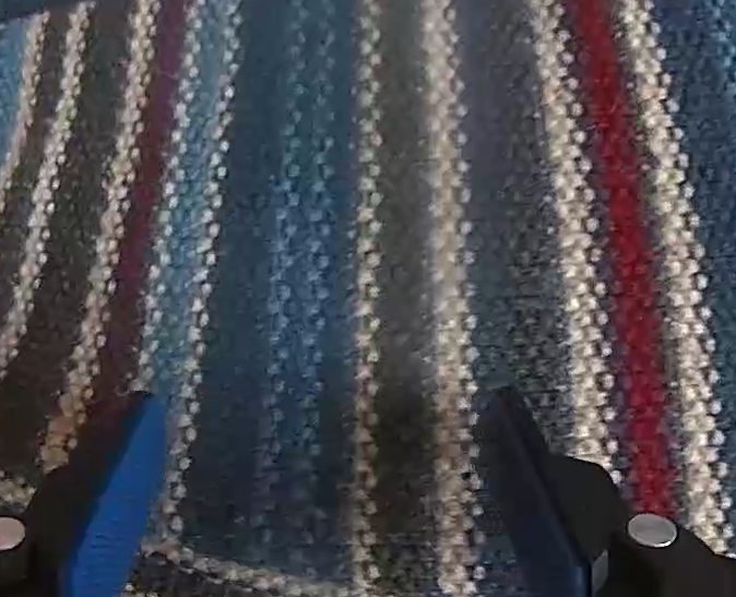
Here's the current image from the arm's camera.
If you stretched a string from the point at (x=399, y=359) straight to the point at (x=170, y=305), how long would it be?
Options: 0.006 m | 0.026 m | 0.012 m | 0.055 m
0.055 m
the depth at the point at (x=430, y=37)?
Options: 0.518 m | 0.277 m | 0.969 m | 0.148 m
0.148 m
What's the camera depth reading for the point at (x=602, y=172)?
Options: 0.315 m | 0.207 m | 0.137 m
0.137 m
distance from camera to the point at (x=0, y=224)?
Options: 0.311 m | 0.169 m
0.169 m
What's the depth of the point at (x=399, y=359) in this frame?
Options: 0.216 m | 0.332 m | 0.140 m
0.140 m
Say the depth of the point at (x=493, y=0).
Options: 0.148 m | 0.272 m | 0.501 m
0.148 m
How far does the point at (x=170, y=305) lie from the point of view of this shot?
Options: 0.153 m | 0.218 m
0.153 m
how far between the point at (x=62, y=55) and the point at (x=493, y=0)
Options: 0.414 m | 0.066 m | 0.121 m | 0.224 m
0.121 m
